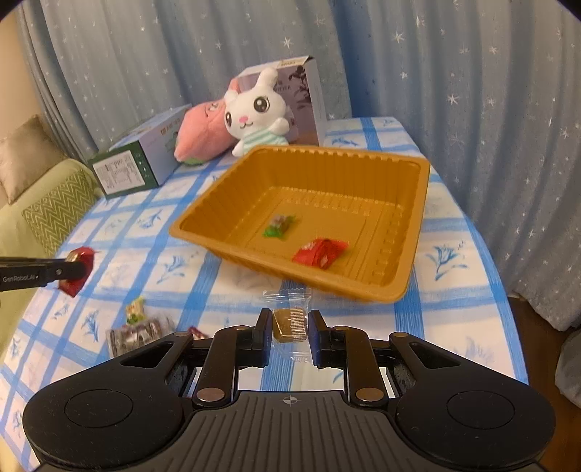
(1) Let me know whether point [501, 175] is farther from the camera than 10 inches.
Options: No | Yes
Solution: Yes
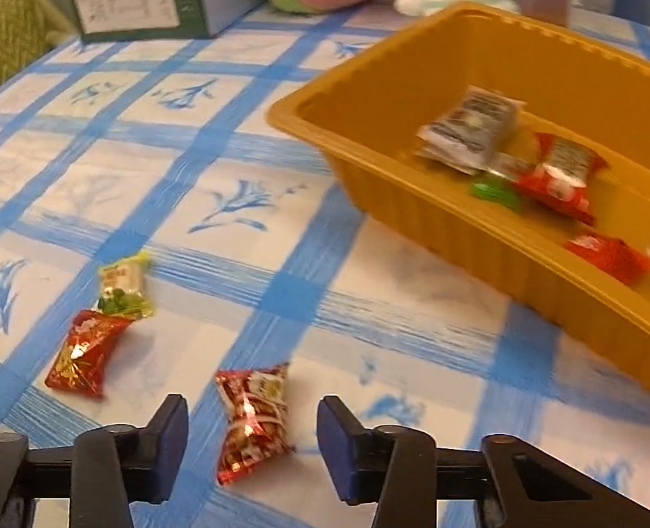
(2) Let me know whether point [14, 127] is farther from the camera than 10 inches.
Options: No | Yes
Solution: Yes
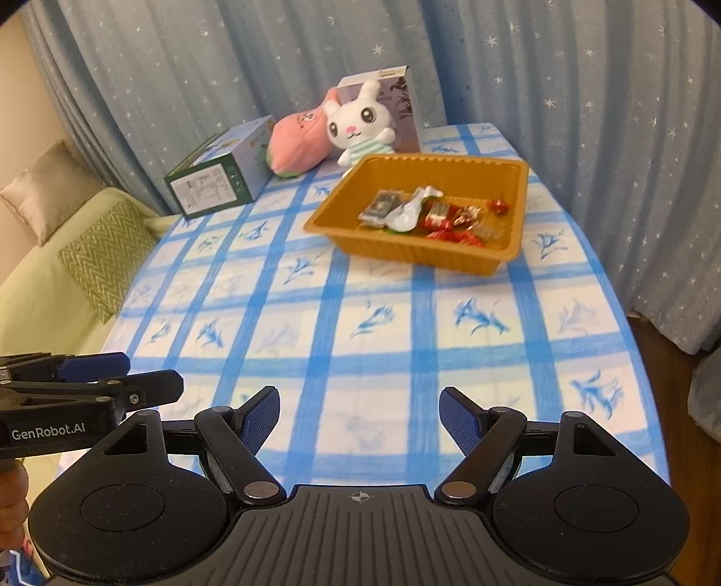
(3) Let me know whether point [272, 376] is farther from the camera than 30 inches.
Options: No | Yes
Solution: No
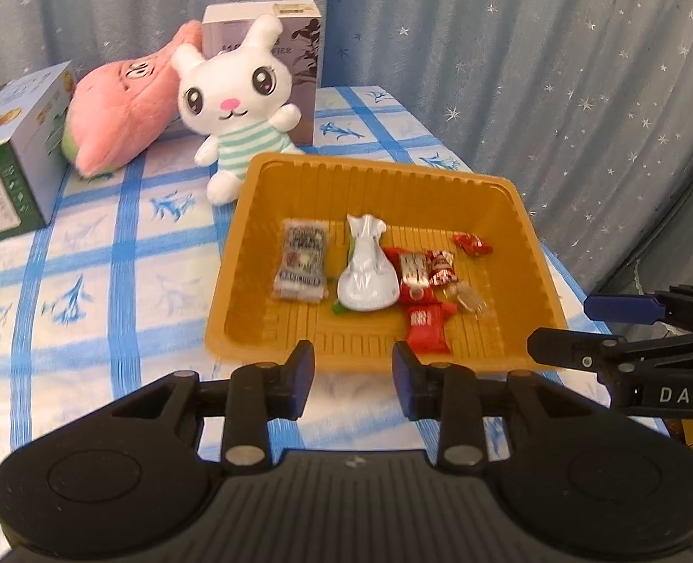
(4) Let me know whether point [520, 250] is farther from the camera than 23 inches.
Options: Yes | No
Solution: No
